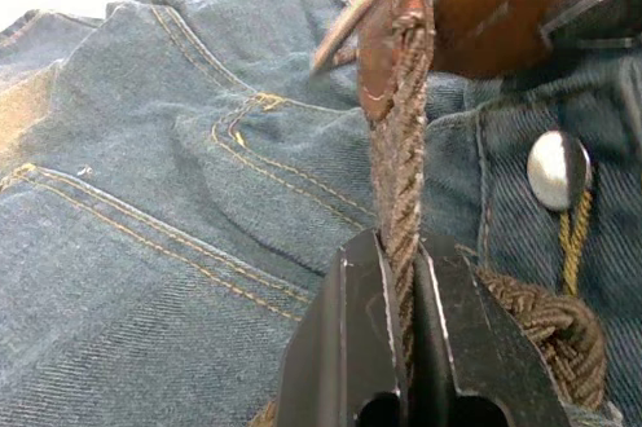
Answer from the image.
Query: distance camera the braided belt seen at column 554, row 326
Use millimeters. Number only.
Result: 98
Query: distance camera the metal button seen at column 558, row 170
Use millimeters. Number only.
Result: 114
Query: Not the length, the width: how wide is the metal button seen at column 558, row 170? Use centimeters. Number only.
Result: 1.6
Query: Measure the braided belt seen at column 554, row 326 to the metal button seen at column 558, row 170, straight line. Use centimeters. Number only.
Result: 3.6
